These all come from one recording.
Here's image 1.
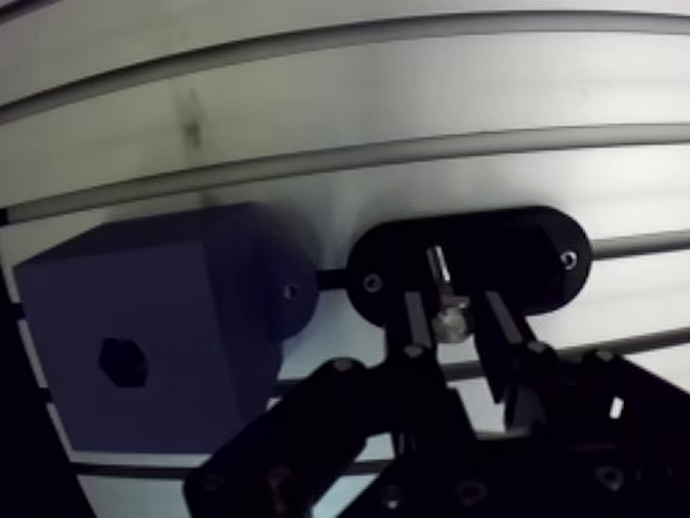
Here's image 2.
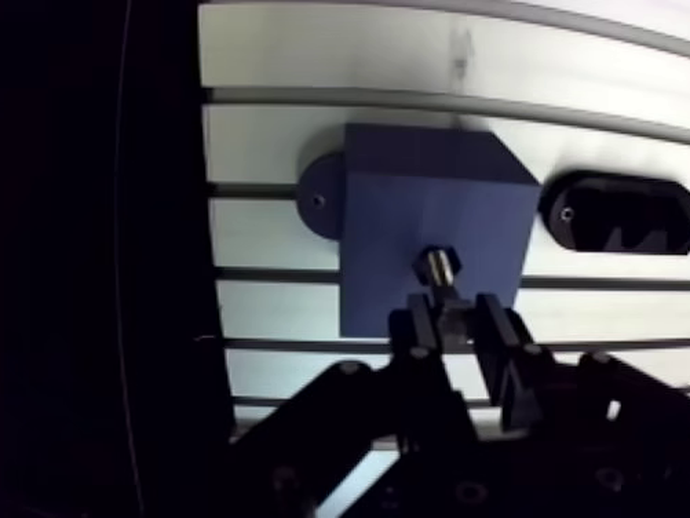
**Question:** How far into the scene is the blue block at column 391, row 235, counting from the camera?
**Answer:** 7.9 in

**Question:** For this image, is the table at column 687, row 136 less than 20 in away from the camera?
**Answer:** Yes

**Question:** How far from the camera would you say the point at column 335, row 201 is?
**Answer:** 10.2 in

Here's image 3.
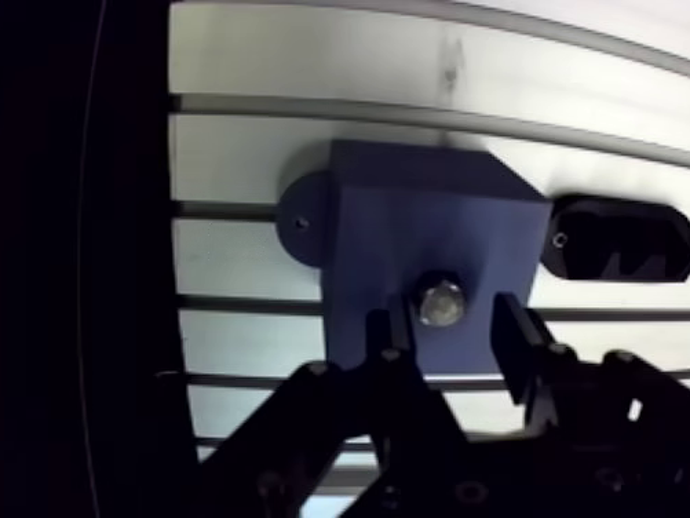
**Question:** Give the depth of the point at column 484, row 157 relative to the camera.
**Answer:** 8.7 in

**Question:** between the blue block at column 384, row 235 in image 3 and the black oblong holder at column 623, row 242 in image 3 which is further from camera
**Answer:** The black oblong holder

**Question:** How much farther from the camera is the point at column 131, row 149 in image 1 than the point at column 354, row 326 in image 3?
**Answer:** 1.2 in

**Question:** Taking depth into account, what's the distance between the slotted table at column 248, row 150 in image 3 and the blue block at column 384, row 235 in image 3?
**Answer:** 3.6 in

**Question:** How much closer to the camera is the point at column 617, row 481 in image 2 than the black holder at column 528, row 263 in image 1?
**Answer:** 5.0 in

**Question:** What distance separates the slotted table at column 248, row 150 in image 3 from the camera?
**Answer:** 9.1 in

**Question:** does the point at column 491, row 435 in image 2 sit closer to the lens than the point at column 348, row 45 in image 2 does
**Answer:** No

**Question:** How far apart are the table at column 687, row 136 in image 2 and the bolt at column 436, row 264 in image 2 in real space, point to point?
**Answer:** 7.5 in

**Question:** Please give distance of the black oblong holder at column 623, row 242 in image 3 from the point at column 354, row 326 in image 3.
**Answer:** 5.5 in

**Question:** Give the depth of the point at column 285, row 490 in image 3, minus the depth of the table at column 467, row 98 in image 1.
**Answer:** -4.0 in

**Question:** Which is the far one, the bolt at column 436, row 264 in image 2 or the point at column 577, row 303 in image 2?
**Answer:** The point at column 577, row 303 in image 2

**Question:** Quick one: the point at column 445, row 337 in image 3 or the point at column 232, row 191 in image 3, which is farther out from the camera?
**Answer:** The point at column 232, row 191 in image 3

